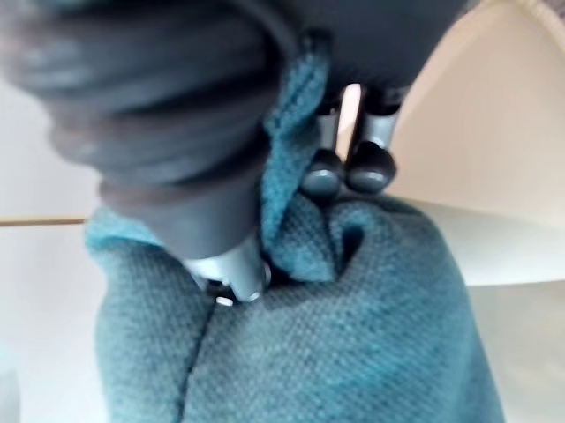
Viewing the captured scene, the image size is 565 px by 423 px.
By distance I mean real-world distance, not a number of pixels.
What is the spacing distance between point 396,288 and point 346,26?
0.07 m

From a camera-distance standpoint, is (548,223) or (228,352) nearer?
(228,352)

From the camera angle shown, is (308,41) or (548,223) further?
(548,223)

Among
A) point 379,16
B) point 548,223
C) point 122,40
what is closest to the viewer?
point 122,40

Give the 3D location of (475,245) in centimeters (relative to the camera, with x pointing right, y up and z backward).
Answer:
(15.2, -1.8, -20.1)

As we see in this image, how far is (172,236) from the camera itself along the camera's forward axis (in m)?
0.06

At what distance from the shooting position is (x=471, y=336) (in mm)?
91

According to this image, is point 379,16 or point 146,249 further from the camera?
point 146,249

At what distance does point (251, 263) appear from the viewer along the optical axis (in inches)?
2.99

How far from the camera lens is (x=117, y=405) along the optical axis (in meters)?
0.08

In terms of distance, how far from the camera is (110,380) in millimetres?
79

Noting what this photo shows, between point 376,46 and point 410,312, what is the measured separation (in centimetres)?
7.6

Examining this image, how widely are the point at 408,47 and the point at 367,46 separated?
0.01 m

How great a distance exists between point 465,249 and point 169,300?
0.22 metres

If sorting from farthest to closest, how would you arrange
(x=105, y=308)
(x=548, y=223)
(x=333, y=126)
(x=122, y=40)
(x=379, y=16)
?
(x=548, y=223)
(x=333, y=126)
(x=105, y=308)
(x=379, y=16)
(x=122, y=40)

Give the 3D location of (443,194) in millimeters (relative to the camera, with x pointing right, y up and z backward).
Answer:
(143, 23, -226)

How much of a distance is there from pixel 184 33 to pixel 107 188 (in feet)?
0.12

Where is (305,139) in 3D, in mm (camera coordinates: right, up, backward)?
(9, 24, -78)

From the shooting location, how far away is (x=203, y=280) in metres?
0.08

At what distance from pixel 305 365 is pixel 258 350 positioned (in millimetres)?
13

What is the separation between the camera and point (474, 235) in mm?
204

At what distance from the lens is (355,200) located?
0.353 ft

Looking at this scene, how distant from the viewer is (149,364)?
0.07m
